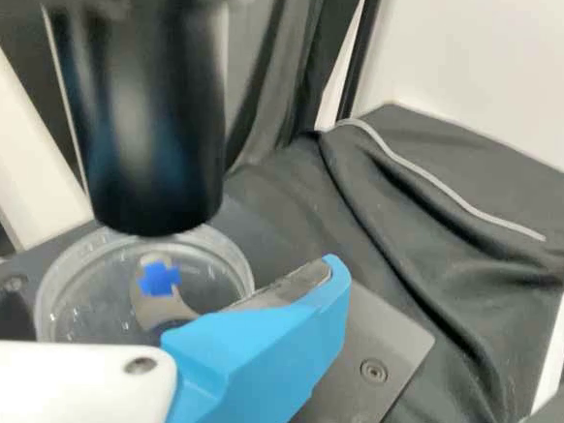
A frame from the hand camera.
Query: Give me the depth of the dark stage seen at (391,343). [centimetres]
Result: About 19.9 centimetres.
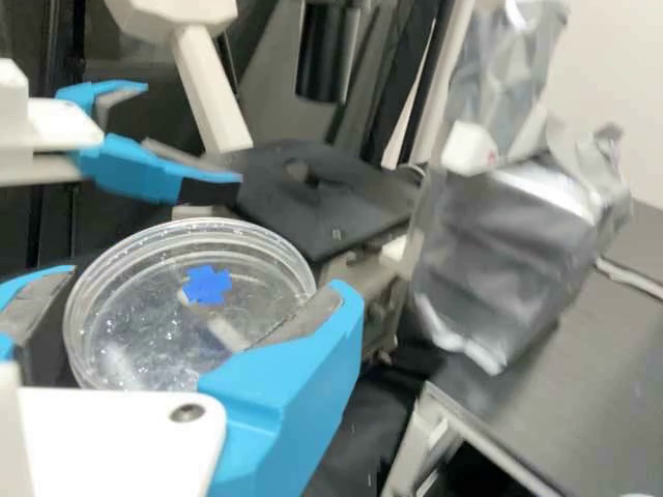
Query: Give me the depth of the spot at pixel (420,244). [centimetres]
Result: About 33.6 centimetres.
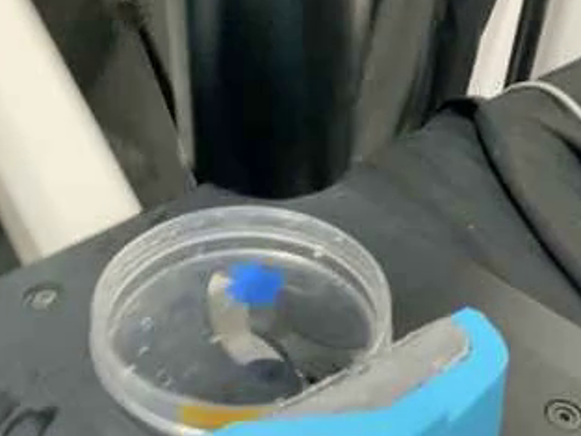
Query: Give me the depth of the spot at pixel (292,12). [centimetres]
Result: About 17.8 centimetres.
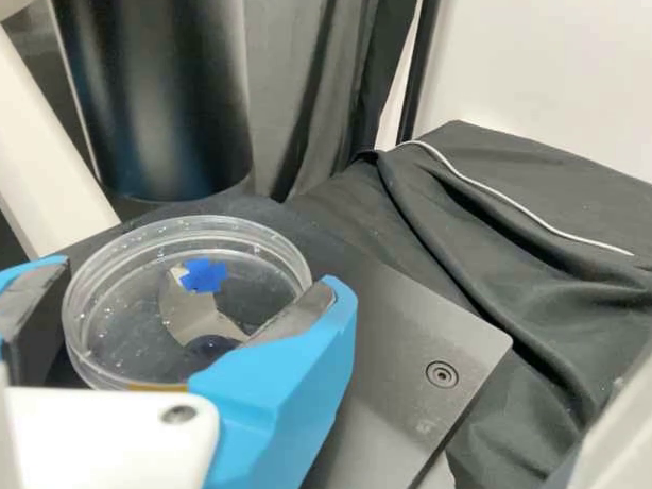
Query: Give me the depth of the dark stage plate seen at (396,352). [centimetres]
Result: About 17.2 centimetres.
